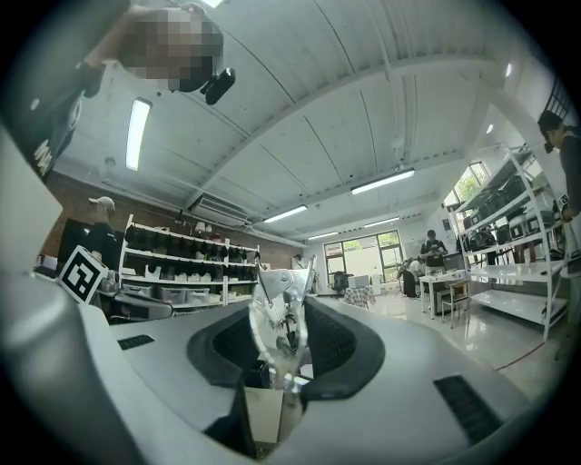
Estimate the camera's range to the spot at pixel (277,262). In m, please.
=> ~5.21 m
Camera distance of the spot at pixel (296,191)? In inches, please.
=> ~117 in
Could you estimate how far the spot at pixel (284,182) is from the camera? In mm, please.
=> ~2648 mm
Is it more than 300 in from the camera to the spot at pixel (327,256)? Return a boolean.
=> false
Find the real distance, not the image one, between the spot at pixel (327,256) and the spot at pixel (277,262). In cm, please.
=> ~212 cm
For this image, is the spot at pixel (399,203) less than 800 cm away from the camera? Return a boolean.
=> true
